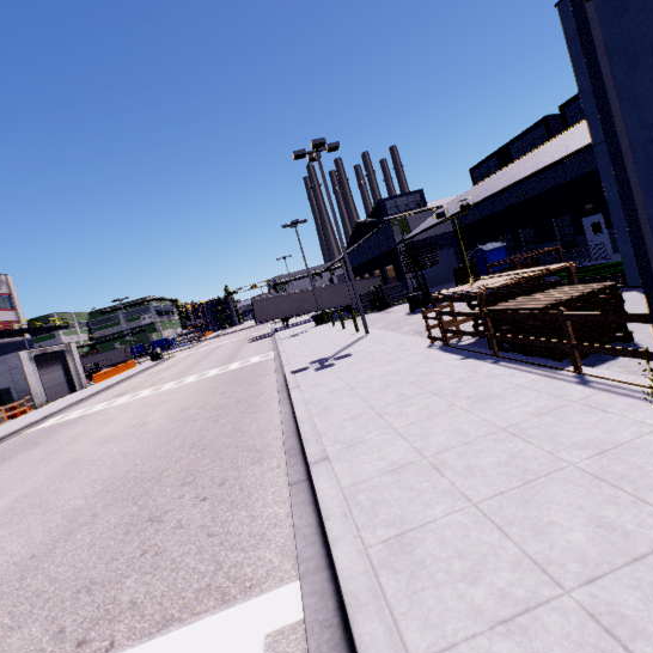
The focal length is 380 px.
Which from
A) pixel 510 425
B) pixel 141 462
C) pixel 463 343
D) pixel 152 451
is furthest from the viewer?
pixel 463 343

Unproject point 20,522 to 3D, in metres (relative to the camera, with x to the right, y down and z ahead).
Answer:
(-6.46, 4.11, 8.50)

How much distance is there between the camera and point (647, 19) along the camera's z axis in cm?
350

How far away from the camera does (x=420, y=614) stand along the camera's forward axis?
313 centimetres

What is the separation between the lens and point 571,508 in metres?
3.72

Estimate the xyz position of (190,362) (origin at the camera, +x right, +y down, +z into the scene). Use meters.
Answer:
(-13.08, 3.42, 37.57)

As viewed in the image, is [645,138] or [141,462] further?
[141,462]

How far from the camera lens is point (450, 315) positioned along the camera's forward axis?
1100cm

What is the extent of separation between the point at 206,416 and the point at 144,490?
16.4 feet

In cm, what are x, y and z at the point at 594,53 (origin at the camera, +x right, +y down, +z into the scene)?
(316, -322, 426)

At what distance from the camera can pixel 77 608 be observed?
4.99 meters

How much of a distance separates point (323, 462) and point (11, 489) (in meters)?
10.4

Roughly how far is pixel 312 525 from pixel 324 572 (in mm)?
900

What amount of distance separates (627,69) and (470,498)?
4.88 metres

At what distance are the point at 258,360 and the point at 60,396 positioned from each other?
23.9 meters

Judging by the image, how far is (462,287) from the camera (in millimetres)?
11385

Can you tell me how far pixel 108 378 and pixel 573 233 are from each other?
4804 centimetres

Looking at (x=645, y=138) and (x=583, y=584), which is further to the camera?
(x=645, y=138)

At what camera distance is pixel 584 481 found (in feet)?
13.3

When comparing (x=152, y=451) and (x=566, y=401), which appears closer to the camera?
(x=566, y=401)

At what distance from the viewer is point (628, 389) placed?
571cm

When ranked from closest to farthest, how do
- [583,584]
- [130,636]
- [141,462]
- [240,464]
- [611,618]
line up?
[611,618]
[583,584]
[130,636]
[240,464]
[141,462]

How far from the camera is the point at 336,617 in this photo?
3.59 metres
